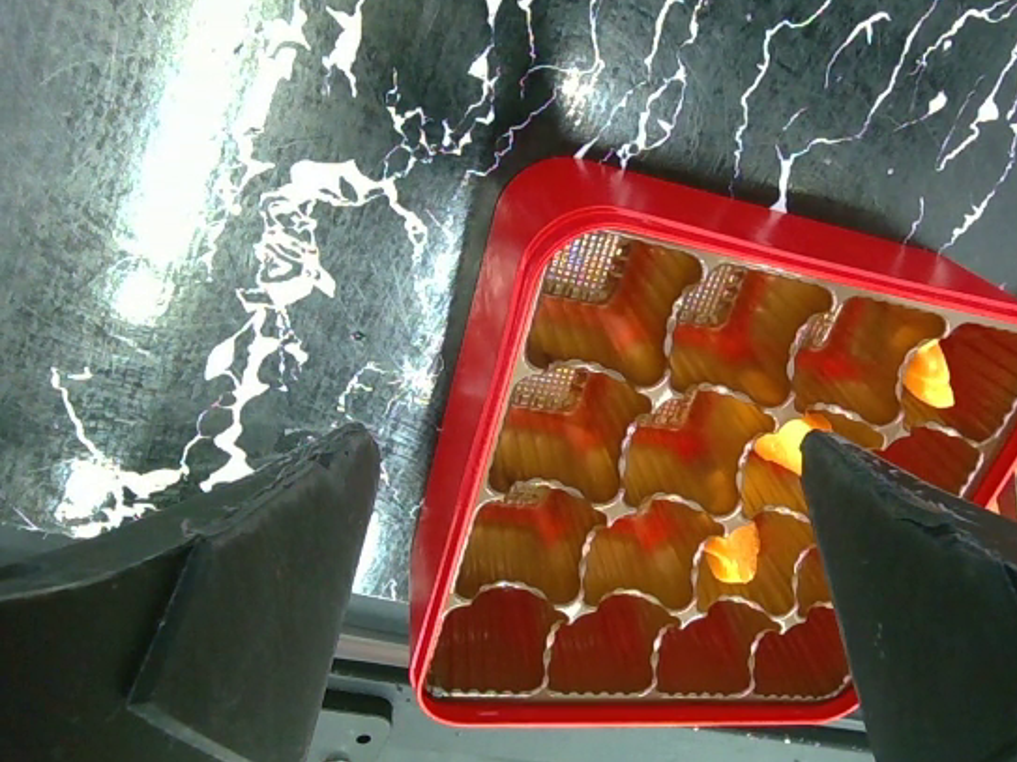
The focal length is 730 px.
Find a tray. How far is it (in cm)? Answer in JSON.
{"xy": [656, 324], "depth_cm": 22.6}
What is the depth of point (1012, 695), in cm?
7.6
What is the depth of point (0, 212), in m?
0.20
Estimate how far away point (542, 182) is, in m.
0.21
